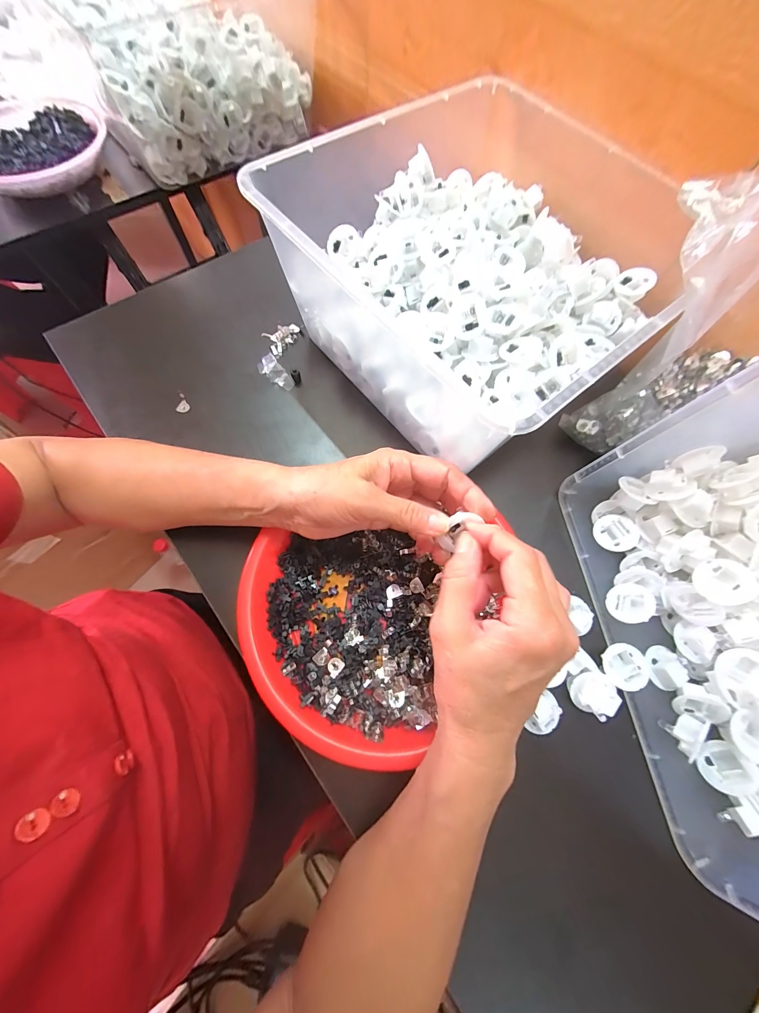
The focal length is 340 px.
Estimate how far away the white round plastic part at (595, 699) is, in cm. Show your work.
Endpoints: (576, 676), (612, 717)
Real size ~ 4.3 cm
Apparent size = sqrt((612 - 576)**2 + (717 - 676)**2) = 55 px
Distance = focal length * real size / apparent size = 340 * 4.3 / 55 = 26.6 cm
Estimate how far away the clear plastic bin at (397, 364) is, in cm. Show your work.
Endpoints: (309, 339), (664, 174)
Real size ~ 37.2 cm
Apparent size = sqrt((664 - 309)**2 + (339 - 174)**2) = 391 px
Distance = focal length * real size / apparent size = 340 * 37.2 / 391 = 32.3 cm
